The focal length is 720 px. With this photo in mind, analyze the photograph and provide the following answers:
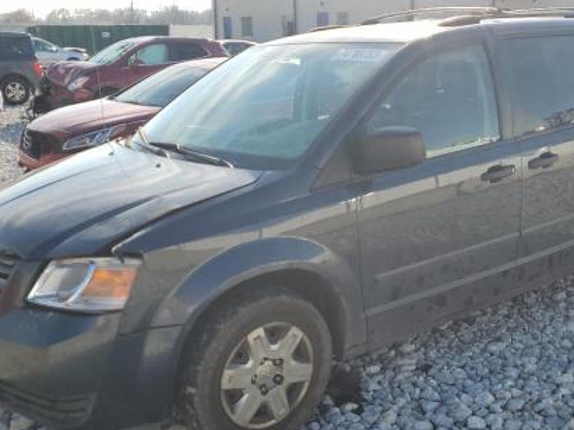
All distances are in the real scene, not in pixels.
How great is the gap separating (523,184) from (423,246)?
0.81 metres

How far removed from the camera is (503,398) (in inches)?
142

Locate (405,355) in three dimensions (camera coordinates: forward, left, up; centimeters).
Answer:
(411, -69, -81)

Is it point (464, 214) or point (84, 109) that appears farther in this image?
point (84, 109)

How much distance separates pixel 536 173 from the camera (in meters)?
4.03

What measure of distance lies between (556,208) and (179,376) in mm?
2489

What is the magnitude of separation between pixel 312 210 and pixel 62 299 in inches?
43.6

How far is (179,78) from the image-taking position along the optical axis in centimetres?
887

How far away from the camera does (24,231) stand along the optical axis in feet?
10.2

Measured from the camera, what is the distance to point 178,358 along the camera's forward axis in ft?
9.70

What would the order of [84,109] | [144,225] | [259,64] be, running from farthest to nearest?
1. [84,109]
2. [259,64]
3. [144,225]

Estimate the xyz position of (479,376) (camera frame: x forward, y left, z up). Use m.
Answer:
(3.83, -1.05, -0.88)

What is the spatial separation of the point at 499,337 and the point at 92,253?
255cm

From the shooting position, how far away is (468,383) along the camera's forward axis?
12.3 feet

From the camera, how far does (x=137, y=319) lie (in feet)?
9.34

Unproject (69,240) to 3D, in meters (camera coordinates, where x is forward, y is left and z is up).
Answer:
(2.95, 0.87, -0.11)

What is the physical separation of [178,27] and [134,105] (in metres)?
46.1

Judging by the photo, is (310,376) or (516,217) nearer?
(310,376)

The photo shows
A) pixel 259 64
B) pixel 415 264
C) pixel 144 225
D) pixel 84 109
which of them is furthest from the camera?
pixel 84 109

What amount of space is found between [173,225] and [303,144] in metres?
0.80

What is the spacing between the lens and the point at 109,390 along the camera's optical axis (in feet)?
9.41

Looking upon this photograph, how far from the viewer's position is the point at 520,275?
412cm
